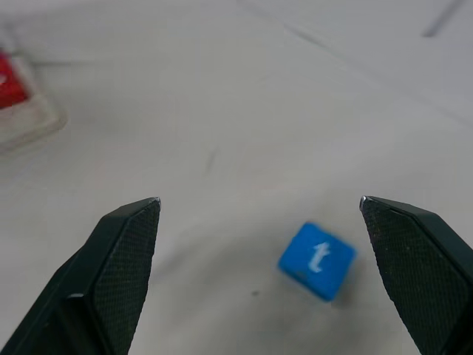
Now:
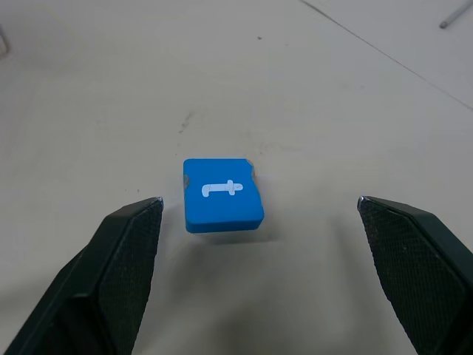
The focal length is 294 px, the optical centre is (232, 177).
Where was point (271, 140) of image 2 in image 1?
[270, 169]
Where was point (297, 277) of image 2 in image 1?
[296, 288]
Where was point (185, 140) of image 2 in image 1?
[197, 177]
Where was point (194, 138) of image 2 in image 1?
[204, 175]
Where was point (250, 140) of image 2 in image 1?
[251, 172]
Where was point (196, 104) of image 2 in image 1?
[203, 143]
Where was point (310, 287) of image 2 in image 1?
[307, 295]
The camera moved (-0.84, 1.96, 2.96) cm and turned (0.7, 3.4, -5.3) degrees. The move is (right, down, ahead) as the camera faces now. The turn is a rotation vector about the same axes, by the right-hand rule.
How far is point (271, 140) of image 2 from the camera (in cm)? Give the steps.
Match in image 1: (270, 169)
Lens distortion: small
With the camera's turn undone = (270, 169) rotated by (-0.7, -3.4, 5.3) degrees = (253, 175)
Parallax in y = 175 − 140 = 35 px
Pixels from centre = 175 − 177 = -2 px
Depth = (focal length × move down − pixels from centre × move ahead) ÷ parallax = (294 × 1.96 − (-2) × 2.96) ÷ 35 = (576.24 − (-5.92)) ÷ 35 = 582.16 ÷ 35 = 16.6 cm
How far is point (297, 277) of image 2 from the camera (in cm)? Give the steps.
Match in image 1: (296, 288)
Lens distortion: small
With the camera's turn undone = (296, 288) rotated by (-0.7, -3.4, 5.3) degrees = (268, 296)
Parallax in x = 268 − 297 = -29 px
Pixels from centre = 268 − 232 = 36 px
Depth = (focal length × move right − pixels from centre × move ahead) ÷ parallax = (294 × (-0.84) − 36 × 2.96) ÷ (-29) = (-246.96 − 106.56) ÷ (-29) = -353.52 ÷ (-29) = 12.2 cm
